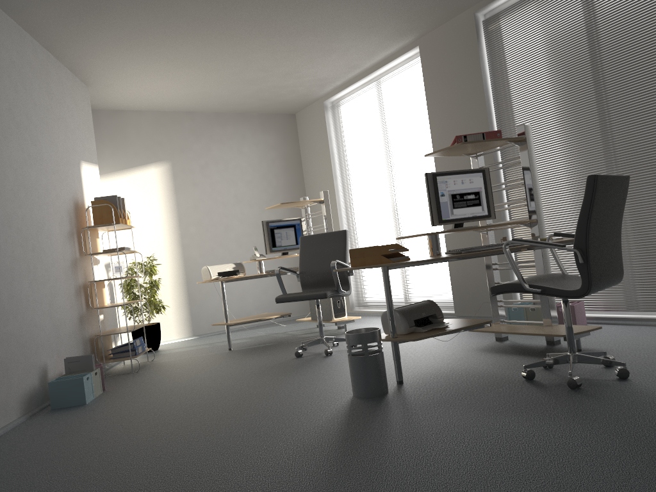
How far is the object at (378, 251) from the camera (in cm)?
363.1
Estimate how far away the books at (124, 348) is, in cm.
547.7
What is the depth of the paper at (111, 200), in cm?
547.0
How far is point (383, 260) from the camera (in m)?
3.600
